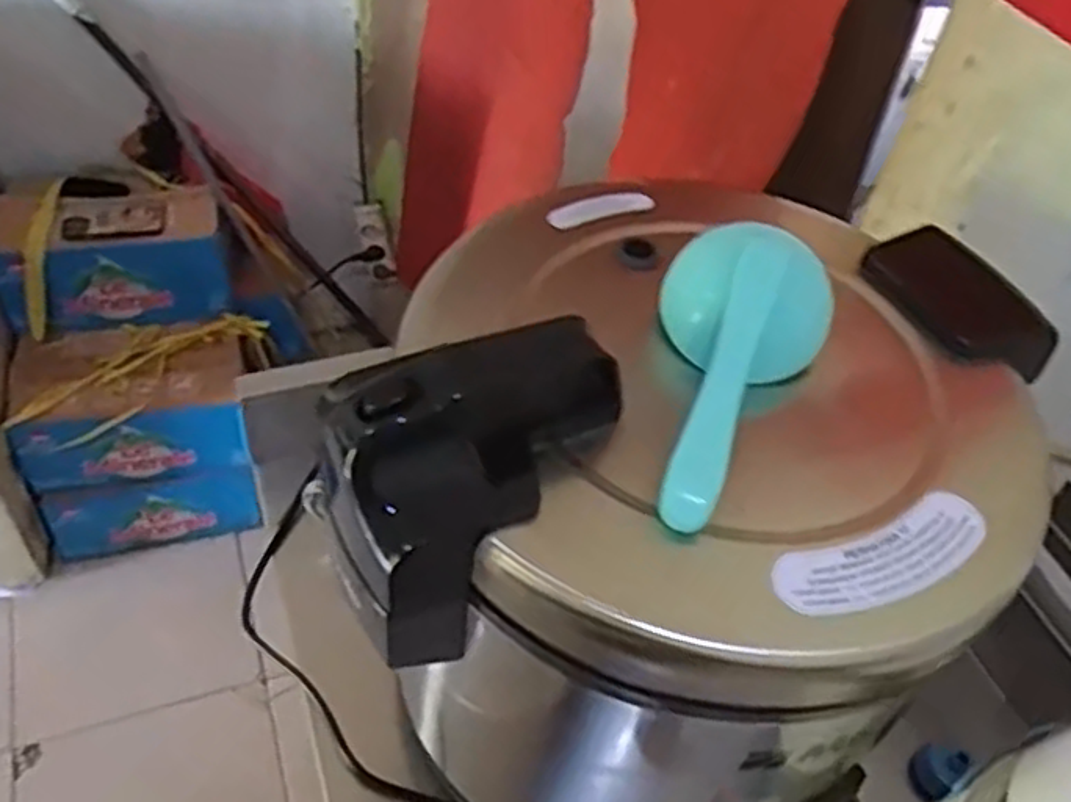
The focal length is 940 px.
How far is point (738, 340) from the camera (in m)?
0.45
